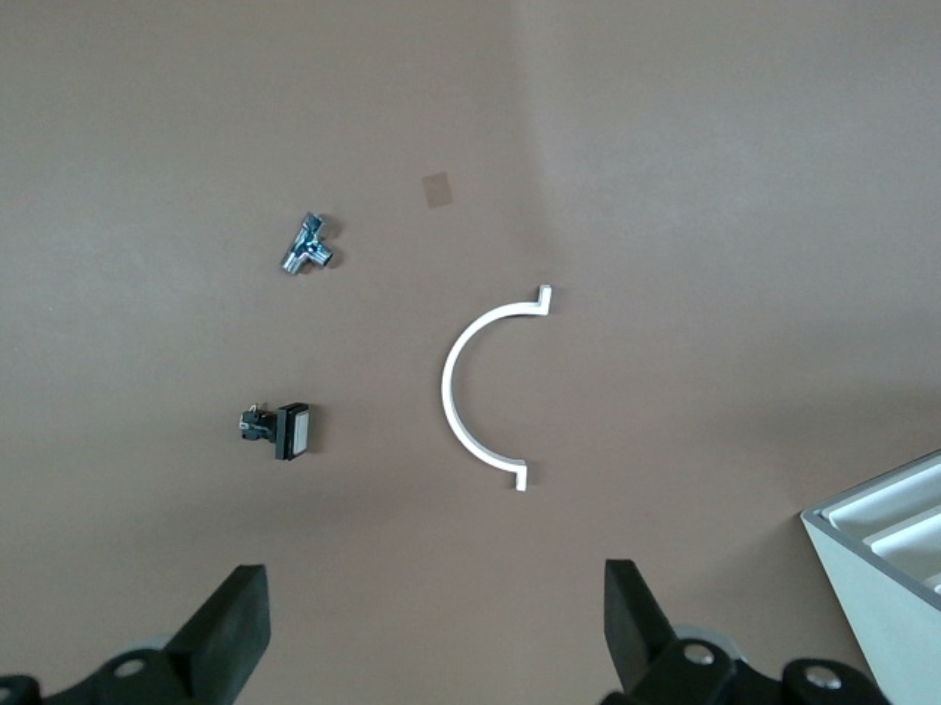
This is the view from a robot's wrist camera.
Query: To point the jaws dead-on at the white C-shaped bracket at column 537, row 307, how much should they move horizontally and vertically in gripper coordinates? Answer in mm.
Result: right 68 mm / up 77 mm
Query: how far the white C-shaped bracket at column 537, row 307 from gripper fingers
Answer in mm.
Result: ~393 mm
